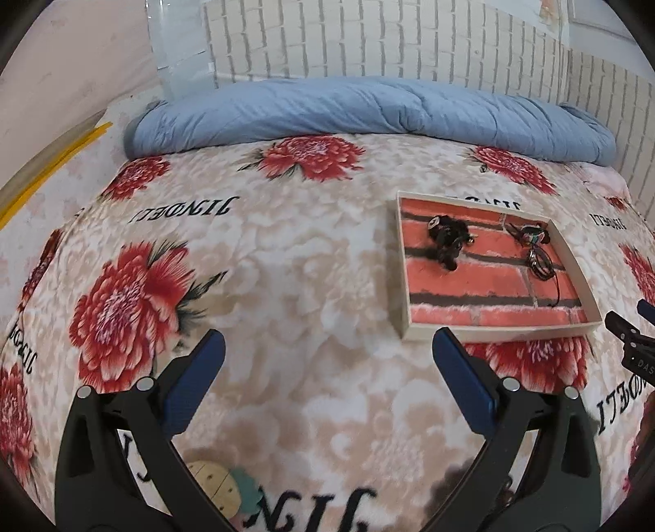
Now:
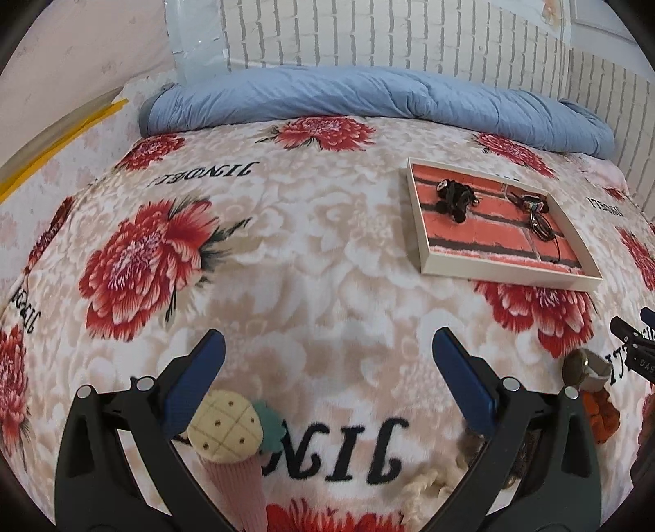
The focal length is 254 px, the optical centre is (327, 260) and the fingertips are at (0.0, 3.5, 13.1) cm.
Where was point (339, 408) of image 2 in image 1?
[310, 478]
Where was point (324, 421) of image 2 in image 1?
[297, 489]
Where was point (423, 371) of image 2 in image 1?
[396, 445]
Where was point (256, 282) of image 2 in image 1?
[231, 350]
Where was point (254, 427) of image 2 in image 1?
[233, 494]
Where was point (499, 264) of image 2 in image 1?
[489, 325]
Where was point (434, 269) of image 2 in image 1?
[416, 335]
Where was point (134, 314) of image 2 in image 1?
[120, 373]
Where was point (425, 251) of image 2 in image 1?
[407, 317]
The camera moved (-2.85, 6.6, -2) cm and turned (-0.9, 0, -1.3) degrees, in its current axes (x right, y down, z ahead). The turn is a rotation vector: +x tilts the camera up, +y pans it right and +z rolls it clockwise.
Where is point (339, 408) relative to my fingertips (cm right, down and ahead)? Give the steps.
Same point in image 1: (310, 478)
Lens distortion: too large to triangulate
Depth by eye ≈ 18.0 cm
Right of the camera ≈ 0.9 cm
Down from the camera ≈ 11.9 cm
Offset = (right, down, depth) - fingertips = (0.9, 11.9, 18.0) - (0.0, 3.5, 13.1) = (0.9, 8.4, 4.9) cm
Would closing now pinch that exact spot? no
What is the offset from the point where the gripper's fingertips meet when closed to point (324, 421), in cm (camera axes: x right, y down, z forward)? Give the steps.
Same point in image 1: (297, 489)
Lens distortion: too large to triangulate
Depth by eye ≈ 17.2 cm
Right of the camera ≈ -0.3 cm
Down from the camera ≈ 12.8 cm
Offset = (right, down, depth) - fingertips = (-0.3, 12.8, 17.2) - (0.0, 3.5, 13.1) = (-0.3, 9.3, 4.1) cm
Would closing now pinch that exact spot? no
